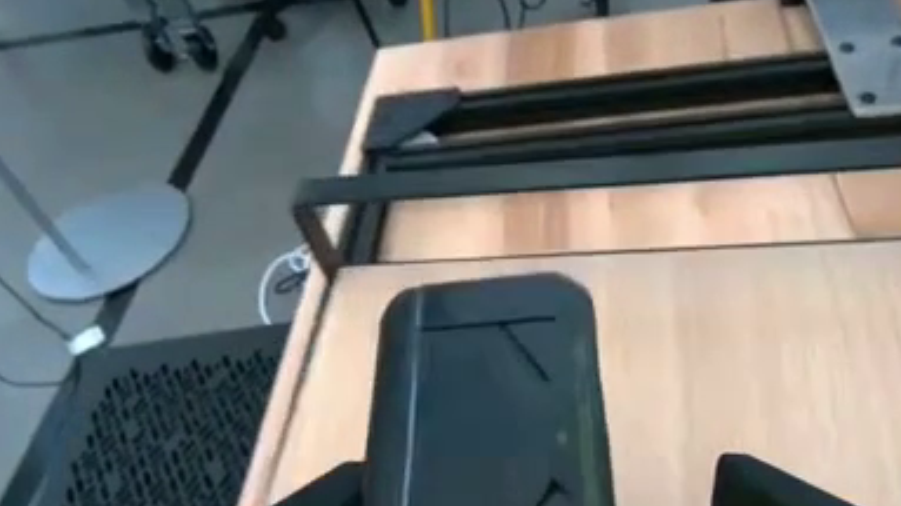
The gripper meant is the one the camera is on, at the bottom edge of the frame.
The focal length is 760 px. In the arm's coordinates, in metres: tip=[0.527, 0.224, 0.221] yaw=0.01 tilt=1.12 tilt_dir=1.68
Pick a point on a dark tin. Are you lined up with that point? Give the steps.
Dark tin: at (492, 483)
Where the gripper would land if it went straight down: (556, 493)
Offset right in the image ≈ -0.005 m
Offset up in the image ≈ -0.011 m
Image right, in the arm's axes = (cos(yaw), sin(yaw)) = (cos(0.01), sin(0.01)) = (1.000, 0.010)
Image up, in the arm's axes = (-sin(yaw), cos(yaw)) = (-0.010, 1.000)
Move = offset right × image right + offset up × image up = -0.005 × (1.000, 0.010) + (-0.011) × (-0.010, 1.000) = (-0.005, -0.011) m
Target = tip + move = (0.527, 0.224) + (-0.005, -0.011) = (0.522, 0.213) m
Length of the move = √((-0.005)² + (-0.011)²) = 0.012 m
Lined up (within 0.02 m)? 0.012 < 0.02, so yes
